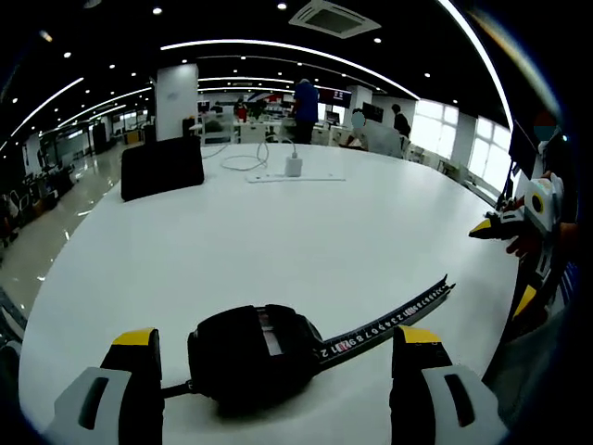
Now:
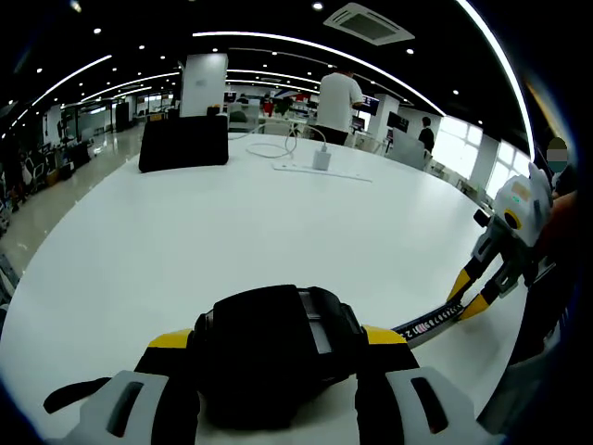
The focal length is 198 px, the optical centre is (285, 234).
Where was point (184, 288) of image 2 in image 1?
[179, 309]
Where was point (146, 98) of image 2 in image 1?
[122, 117]
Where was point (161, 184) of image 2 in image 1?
[145, 212]
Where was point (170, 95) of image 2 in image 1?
[145, 111]
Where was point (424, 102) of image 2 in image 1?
[398, 89]
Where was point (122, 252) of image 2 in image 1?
[120, 283]
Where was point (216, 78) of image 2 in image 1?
[188, 89]
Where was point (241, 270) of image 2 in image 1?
[225, 287]
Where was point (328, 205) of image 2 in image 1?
[302, 212]
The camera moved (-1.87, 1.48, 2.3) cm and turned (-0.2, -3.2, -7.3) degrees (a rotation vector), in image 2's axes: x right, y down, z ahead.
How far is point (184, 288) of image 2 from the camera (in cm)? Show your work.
Match in image 1: (179, 309)
Lens distortion: too large to triangulate
Estimated depth ≈ 16.1 cm
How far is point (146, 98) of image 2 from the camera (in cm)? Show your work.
Match in image 1: (122, 117)
Lens distortion: too large to triangulate
Estimated depth ≈ 361.0 cm
